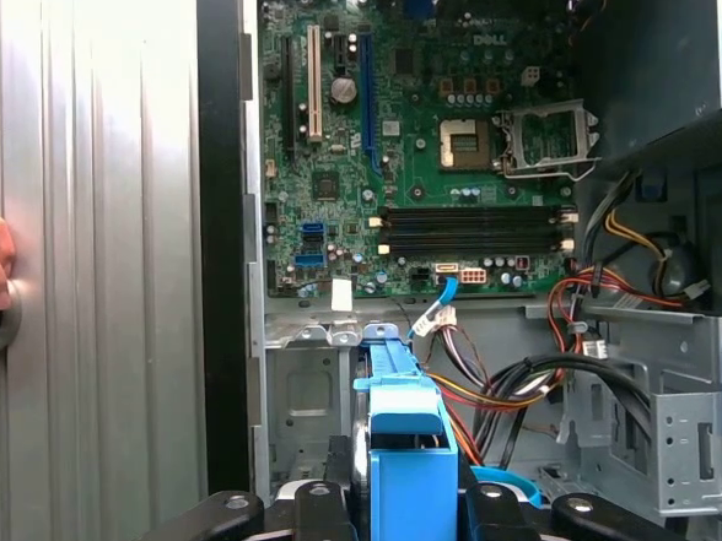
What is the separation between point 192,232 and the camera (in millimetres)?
394

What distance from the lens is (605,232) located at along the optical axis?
1.299 feet

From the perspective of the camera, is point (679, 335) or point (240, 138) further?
point (679, 335)

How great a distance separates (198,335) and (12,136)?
222 millimetres

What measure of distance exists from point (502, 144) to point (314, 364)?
9.08 inches

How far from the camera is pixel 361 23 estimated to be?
0.387 metres

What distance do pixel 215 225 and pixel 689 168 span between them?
0.366 meters

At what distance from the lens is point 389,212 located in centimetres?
37.7

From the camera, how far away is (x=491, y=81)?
0.386 metres

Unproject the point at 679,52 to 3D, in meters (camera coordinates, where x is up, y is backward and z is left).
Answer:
(0.124, -0.276, -0.180)

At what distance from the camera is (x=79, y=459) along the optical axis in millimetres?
383

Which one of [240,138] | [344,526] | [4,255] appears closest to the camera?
[344,526]

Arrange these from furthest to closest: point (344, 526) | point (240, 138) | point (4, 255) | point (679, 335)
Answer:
point (4, 255)
point (679, 335)
point (240, 138)
point (344, 526)

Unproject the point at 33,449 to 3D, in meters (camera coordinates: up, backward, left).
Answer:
(-0.144, -0.382, 0.264)

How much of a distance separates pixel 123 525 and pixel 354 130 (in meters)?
0.367

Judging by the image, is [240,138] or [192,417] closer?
[240,138]

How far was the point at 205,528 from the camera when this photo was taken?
0.312 ft

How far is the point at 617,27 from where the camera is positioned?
33.3 cm

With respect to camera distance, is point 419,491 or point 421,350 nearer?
point 419,491

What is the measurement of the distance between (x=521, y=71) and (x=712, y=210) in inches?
7.33

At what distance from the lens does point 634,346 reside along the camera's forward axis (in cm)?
31.1

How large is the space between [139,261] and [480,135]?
29.2 cm

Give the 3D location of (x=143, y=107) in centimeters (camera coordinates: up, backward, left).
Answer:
(13.4, -39.6, 17.8)
